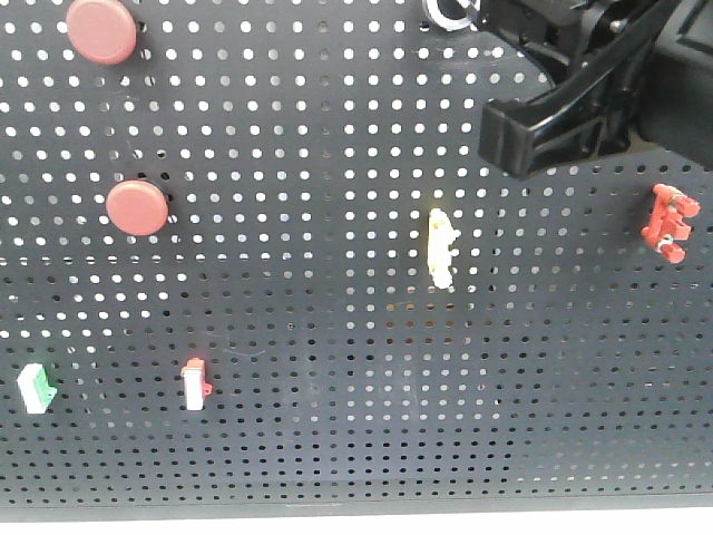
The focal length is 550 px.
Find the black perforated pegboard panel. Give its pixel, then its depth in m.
(256, 255), 0.408 m
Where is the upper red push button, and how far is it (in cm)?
(103, 31), 31.7 cm
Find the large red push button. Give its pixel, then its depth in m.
(137, 207), 0.364 m
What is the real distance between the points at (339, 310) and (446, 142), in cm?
15.3
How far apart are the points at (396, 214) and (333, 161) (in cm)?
6.0
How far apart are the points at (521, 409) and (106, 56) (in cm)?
41.5
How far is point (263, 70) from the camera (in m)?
0.350
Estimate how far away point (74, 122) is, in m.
0.360
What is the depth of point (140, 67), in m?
0.348
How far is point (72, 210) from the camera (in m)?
0.389
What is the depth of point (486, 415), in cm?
48.2
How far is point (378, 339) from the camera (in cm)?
44.5
